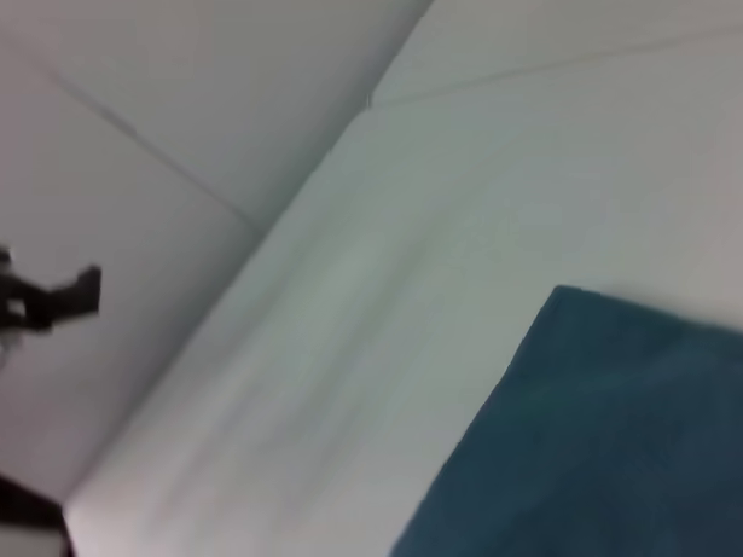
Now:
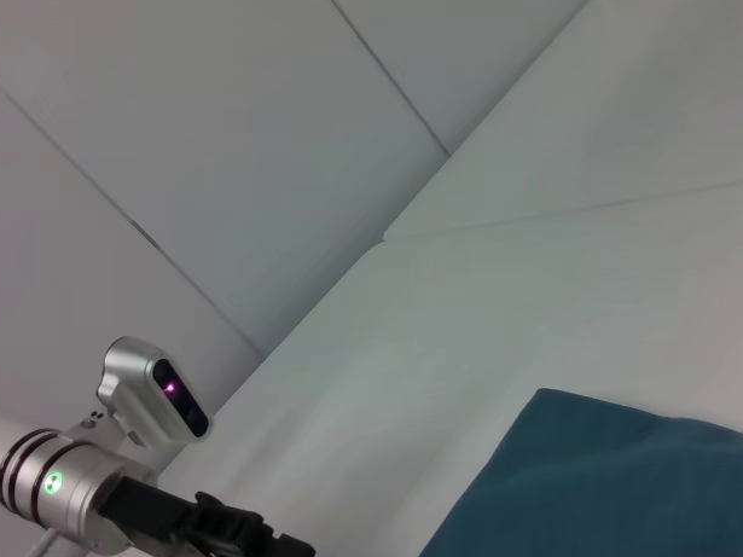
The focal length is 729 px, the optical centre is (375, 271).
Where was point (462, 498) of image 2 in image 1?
[482, 404]
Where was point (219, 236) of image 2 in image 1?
[197, 112]
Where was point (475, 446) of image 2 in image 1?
[492, 348]
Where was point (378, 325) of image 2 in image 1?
[377, 205]
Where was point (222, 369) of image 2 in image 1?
[220, 251]
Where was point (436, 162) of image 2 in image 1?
[423, 5]
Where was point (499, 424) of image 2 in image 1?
[515, 324]
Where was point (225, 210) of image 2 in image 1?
[199, 84]
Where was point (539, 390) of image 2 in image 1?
[556, 288]
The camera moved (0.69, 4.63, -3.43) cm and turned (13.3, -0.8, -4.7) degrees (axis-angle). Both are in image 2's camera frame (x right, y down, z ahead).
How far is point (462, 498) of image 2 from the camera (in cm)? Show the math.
Same point in image 1: (482, 404)
Lens distortion: small
With the camera's turn undone = (482, 404) rotated by (-13.3, 0.8, 4.7) degrees = (481, 600)
Shift in y = 600 - 498 = 102 px
Pixels from centre = 600 - 271 = 329 px
Depth = (focal length * move down - pixels from centre * move ahead) / shift = (729 * 4.63 - 329 * (-3.43)) / 102 = (3375.27 - (-1128.47)) / 102 = 4503.74 / 102 = 44.2 cm
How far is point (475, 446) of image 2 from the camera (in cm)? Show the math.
Same point in image 1: (492, 348)
Lens distortion: small
With the camera's turn undone = (492, 348) rotated by (-13.3, 0.8, 4.7) degrees = (495, 538)
Shift in y = 538 - 446 = 92 px
Pixels from centre = 538 - 271 = 267 px
Depth = (focal length * move down - pixels from centre * move ahead) / shift = (729 * 4.63 - 267 * (-3.43)) / 92 = (3375.27 - (-915.81)) / 92 = 4291.08 / 92 = 46.6 cm
